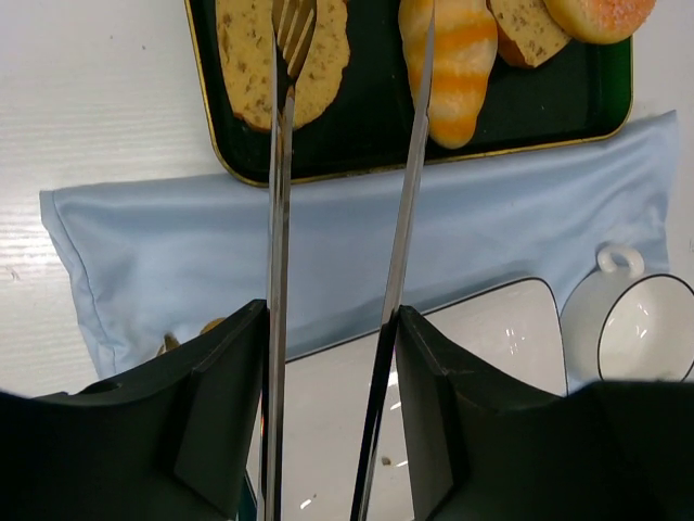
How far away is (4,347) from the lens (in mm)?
251

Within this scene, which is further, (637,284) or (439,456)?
(637,284)

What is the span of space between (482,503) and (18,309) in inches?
11.24

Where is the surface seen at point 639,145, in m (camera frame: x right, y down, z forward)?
(0.227, -0.092, 0.327)

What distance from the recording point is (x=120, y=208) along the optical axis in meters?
0.235

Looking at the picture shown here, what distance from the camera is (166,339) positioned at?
0.891 feet

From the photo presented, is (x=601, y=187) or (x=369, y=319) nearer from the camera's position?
(x=369, y=319)

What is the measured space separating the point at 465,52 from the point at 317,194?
12.8 centimetres

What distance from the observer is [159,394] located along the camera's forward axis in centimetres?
6.9

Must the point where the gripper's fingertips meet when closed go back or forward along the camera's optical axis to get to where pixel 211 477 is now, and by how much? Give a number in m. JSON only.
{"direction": "back", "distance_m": 0.059}

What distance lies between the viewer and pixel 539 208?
32.7 centimetres

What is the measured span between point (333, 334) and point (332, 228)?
0.075m

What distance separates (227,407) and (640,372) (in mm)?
383

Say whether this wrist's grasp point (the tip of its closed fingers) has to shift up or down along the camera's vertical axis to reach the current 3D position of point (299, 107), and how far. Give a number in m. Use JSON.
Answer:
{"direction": "up", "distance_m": 0.109}

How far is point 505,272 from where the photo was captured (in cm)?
33.1

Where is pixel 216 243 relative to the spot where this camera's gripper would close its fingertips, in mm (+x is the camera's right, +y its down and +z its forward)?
(-76, -30, 118)

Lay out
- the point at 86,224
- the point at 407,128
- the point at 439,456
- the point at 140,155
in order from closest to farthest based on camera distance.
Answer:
the point at 439,456
the point at 86,224
the point at 140,155
the point at 407,128

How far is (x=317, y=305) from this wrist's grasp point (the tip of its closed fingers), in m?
0.148

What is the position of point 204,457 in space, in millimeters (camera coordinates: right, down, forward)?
(-29, 39, 86)

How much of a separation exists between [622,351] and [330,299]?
26.0 centimetres

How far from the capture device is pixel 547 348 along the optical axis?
0.331 m

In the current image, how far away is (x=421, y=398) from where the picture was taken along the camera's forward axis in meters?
0.093

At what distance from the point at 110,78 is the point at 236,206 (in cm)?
10.3

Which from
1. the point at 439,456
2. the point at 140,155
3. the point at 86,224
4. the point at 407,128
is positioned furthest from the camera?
the point at 407,128

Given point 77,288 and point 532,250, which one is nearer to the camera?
point 77,288

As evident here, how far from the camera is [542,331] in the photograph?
1.072 feet

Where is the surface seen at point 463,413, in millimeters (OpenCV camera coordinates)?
(17, 21, 60)
